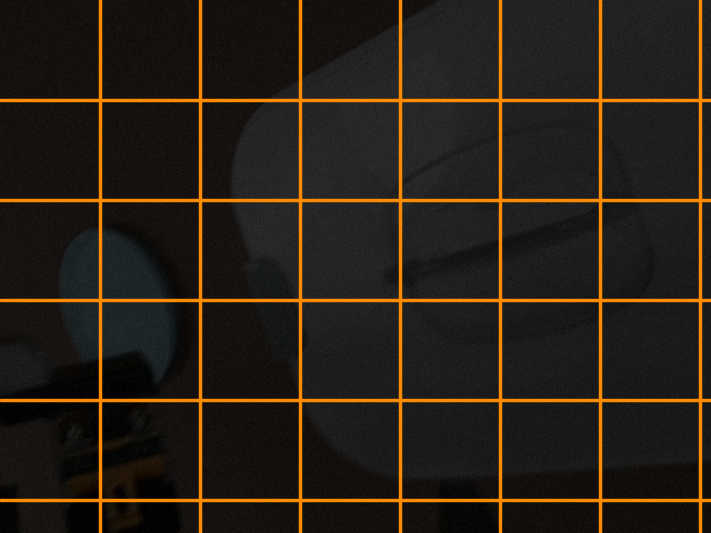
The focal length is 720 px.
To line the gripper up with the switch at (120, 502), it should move 5 cm left and 6 cm down.
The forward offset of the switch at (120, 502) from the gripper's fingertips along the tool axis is 11 cm.
